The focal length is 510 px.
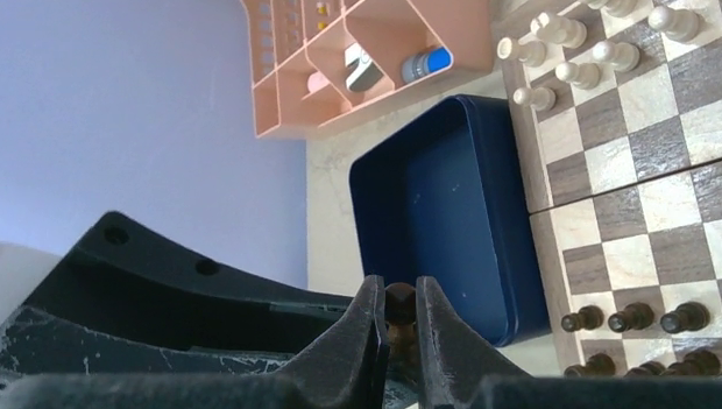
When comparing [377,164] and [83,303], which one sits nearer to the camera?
[83,303]

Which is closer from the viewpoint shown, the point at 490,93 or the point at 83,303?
the point at 83,303

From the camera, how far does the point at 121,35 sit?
63.4 cm

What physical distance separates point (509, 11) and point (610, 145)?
15.6 centimetres

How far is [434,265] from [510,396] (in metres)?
0.45

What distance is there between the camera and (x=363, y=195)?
0.51 m

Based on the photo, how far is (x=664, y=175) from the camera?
262 mm

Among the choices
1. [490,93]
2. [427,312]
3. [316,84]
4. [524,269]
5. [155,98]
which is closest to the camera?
[427,312]

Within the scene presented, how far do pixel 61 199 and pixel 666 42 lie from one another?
2.043ft

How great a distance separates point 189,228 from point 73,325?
54.4 centimetres

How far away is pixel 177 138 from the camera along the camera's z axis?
0.67 m

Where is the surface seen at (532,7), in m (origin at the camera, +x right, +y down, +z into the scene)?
(0.116, -0.132, 0.338)

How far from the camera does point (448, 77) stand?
0.42m

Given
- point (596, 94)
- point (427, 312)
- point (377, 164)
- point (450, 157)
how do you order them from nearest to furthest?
1. point (427, 312)
2. point (596, 94)
3. point (450, 157)
4. point (377, 164)

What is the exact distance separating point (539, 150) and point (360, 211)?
0.680 feet

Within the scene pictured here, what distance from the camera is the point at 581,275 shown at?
0.31m

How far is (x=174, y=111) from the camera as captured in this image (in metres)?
0.67

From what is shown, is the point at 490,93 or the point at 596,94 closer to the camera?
the point at 596,94

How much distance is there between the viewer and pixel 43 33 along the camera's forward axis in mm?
597

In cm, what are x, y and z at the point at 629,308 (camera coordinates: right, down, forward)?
(15.4, 5.9, 27.3)

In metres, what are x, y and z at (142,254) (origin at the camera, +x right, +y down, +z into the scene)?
(-0.074, 0.017, 0.179)

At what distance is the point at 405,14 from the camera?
43.7 centimetres

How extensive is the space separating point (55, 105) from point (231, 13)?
9.45 inches
